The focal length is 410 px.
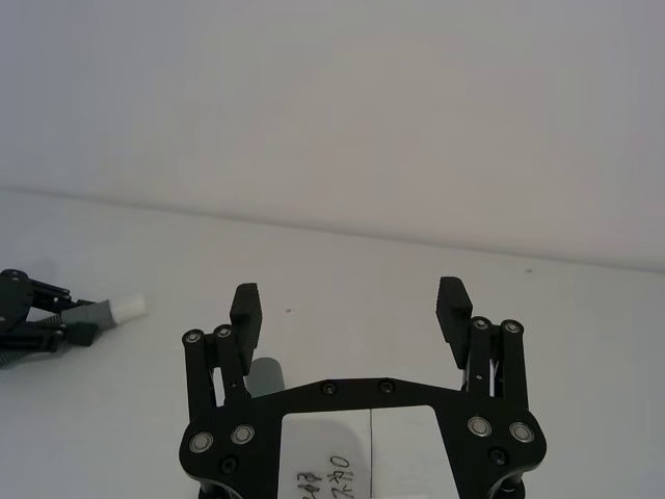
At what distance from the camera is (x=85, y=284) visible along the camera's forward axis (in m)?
0.399

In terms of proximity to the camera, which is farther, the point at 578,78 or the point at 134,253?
the point at 134,253

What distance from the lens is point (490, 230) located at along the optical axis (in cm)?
47.3

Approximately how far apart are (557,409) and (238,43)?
1.423ft

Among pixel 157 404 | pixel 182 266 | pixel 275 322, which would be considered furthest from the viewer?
pixel 182 266

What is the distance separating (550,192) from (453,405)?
39.6 cm

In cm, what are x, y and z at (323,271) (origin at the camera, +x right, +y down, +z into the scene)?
(-1.2, 2.4, 43.3)

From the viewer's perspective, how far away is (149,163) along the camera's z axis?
0.505 meters

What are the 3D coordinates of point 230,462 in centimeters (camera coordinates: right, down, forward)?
(-2.6, 5.3, 10.1)

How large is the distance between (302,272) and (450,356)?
0.556 ft

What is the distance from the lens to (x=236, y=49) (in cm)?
41.2

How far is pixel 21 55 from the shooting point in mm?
454

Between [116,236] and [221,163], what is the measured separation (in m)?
0.148

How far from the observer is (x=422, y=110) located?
0.413 meters

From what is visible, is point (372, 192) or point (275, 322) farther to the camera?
point (372, 192)

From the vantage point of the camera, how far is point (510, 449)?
10.2cm

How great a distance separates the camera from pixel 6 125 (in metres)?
0.507

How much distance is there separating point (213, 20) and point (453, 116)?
0.257m

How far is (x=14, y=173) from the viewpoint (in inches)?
21.52

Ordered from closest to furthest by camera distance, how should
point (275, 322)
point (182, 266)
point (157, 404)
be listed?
point (157, 404), point (275, 322), point (182, 266)

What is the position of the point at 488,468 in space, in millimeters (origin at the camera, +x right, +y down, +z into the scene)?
(37, 53, 98)

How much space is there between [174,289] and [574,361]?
37.0cm

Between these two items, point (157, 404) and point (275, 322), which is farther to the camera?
point (275, 322)
